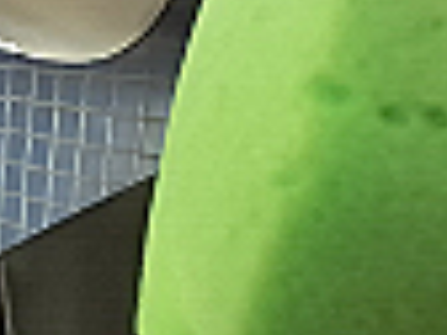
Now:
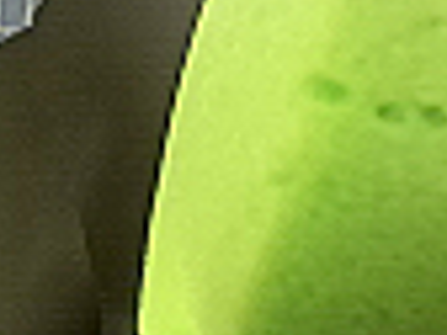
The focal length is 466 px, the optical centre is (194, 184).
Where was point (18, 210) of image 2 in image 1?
out of view
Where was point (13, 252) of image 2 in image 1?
out of view
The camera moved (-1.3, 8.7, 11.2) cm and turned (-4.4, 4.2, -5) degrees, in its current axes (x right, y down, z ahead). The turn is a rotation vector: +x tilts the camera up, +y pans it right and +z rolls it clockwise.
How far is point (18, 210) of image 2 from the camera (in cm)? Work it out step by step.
In image 1: out of view, so can't triangulate
Depth by eye ≈ 30.4 cm
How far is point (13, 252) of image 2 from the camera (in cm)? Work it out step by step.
In image 1: out of view, so can't triangulate
Depth by eye ≈ 30.3 cm
